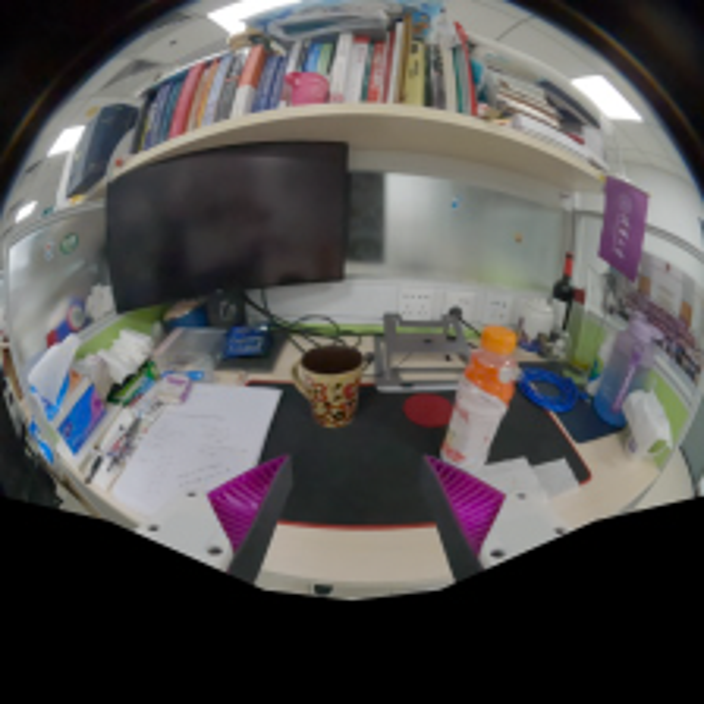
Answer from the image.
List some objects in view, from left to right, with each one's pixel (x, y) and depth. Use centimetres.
black computer monitor: [199, 224]; 44.9 cm
white paper sheet: [218, 435]; 37.3 cm
patterned mug: [328, 378]; 35.4 cm
black desk mat: [363, 473]; 33.9 cm
red round coaster: [425, 410]; 45.0 cm
plastic bottle with orange cap: [485, 394]; 25.6 cm
blue cable coil: [529, 375]; 52.5 cm

